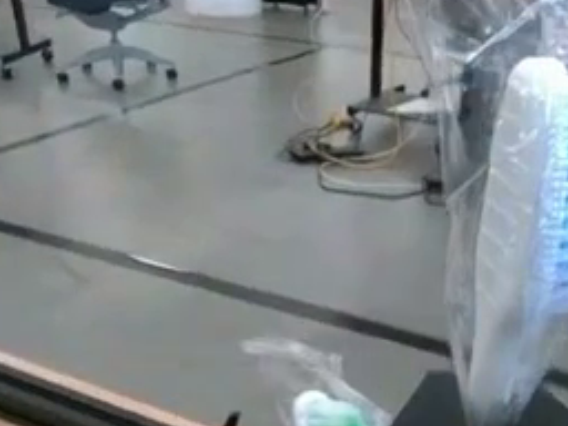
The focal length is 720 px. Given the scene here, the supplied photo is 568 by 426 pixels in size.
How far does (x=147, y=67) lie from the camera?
496.9 centimetres

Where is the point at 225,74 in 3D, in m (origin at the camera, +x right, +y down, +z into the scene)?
(-0.349, -0.881, 4.876)

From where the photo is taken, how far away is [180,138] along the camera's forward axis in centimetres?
371.4

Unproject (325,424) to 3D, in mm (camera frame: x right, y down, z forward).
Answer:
(9, 44, 149)

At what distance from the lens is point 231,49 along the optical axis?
542.1 centimetres

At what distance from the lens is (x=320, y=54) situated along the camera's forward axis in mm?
5299

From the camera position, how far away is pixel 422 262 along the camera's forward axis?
2445 mm

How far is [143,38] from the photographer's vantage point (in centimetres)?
575.2

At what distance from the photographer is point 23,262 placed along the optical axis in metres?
2.539

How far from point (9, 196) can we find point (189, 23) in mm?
3476

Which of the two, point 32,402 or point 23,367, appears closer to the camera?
point 32,402

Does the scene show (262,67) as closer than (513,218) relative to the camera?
No

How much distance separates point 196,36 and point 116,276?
12.216 ft

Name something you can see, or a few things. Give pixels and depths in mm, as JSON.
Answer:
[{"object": "wrapped toothbrush", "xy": [555, 167], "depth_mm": 81}]

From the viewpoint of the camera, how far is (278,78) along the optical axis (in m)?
4.734

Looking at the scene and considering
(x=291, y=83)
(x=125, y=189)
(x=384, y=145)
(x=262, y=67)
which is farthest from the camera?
(x=262, y=67)

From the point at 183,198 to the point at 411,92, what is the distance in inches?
62.09

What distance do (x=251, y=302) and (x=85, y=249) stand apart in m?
0.685
